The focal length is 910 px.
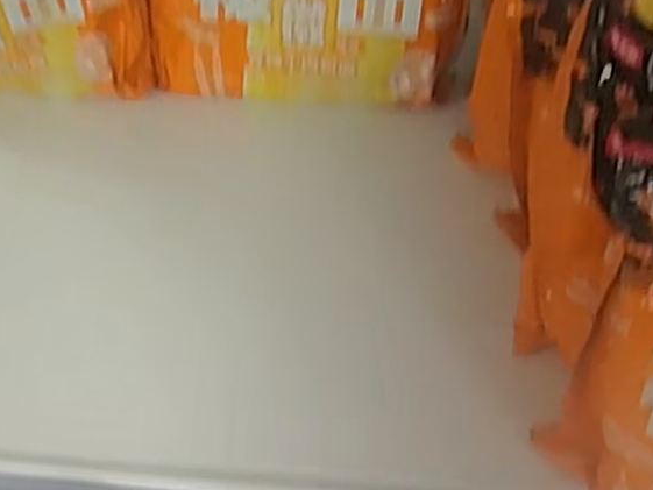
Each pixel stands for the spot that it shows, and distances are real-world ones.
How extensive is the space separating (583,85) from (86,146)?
0.294 meters

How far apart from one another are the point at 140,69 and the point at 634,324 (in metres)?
0.318

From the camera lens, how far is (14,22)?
1.554 feet

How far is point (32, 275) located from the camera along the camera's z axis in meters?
0.500

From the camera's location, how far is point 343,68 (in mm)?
491

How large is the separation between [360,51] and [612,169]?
22.2cm

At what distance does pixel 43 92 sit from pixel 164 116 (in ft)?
0.228

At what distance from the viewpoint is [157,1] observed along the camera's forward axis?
19.05 inches

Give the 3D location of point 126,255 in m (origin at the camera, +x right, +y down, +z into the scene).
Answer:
(-0.119, 0.006, 0.526)

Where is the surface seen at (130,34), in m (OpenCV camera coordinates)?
(-0.108, -0.115, 0.498)

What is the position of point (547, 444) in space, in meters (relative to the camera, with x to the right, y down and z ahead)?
(0.080, 0.074, 0.340)

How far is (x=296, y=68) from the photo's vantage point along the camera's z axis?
19.38 inches

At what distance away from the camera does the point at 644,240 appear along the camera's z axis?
11.29 inches

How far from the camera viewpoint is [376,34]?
1.574ft

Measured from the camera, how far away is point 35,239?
0.507 meters

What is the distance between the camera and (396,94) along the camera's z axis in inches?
19.73
